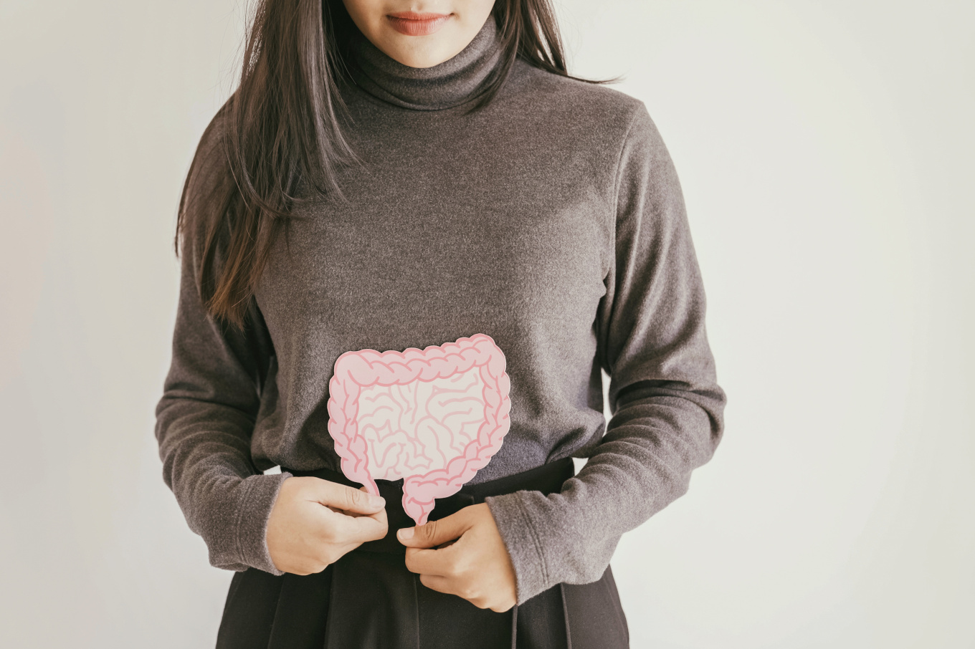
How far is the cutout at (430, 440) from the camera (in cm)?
104.0
